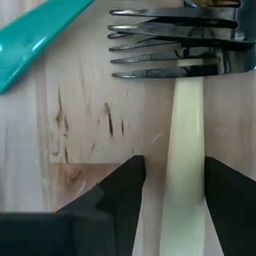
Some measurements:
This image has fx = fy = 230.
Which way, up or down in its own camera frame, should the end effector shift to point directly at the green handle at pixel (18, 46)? up
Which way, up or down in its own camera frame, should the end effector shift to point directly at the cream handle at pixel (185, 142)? up
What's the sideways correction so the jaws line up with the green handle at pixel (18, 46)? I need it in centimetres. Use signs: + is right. -6.2
